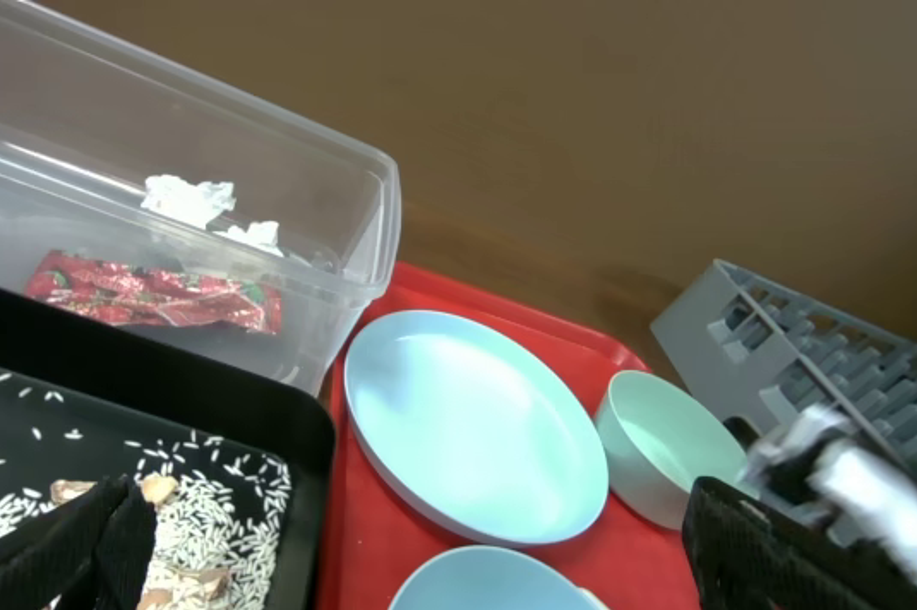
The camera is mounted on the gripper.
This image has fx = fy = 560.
Looking at the gripper, is the pale blue plate located at [477, 436] off to its left or its right?
A) right B) left

A

How far do I shift left or right to line up with the red tray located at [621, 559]?
A) right by 4.8 in B) left by 4.8 in

A

Euclidean distance, fingertips → the light green bowl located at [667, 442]?
A) 9.0 in B) 15.6 in

B

How far must the end effector move forward until its tips are level with the pale blue plate located at [477, 436]?
A) 4.0 in B) 8.6 in C) 1.9 in

B

